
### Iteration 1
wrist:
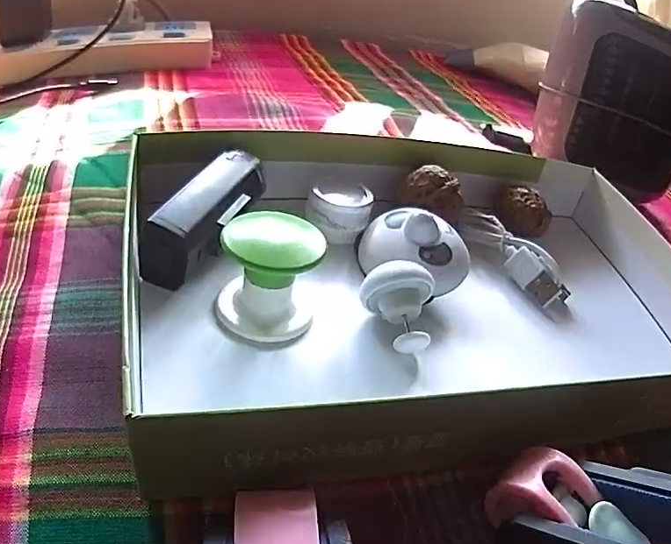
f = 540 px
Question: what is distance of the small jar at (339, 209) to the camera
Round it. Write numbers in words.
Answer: Twenty-one centimetres

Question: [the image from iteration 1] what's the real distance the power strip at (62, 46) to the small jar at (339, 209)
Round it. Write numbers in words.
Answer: Twenty-nine centimetres


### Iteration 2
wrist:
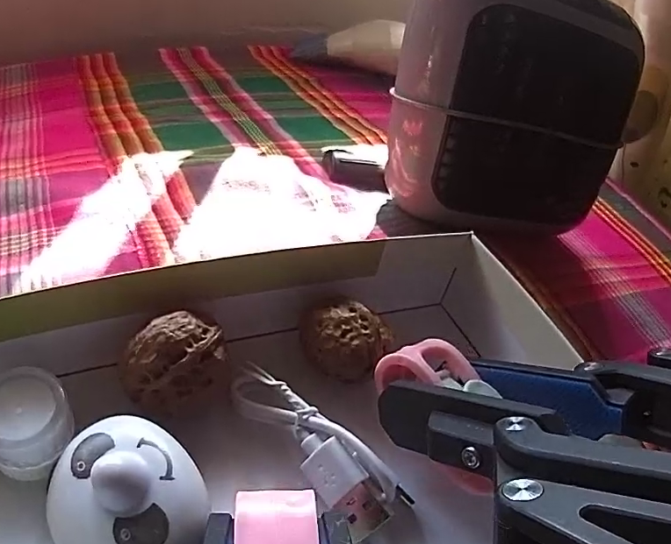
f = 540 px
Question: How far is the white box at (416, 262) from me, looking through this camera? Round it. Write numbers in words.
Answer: Nineteen centimetres

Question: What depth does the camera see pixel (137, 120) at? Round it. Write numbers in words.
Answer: Thirty centimetres

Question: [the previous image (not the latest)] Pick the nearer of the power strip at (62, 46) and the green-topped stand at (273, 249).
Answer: The green-topped stand

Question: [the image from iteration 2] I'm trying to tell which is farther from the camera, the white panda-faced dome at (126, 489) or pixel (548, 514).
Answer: The white panda-faced dome at (126, 489)

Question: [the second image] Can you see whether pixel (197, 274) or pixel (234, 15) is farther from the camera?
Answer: Pixel (234, 15)

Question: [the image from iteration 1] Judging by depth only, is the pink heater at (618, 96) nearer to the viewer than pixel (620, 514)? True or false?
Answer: False

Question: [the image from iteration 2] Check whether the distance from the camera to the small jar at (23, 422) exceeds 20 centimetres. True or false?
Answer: False

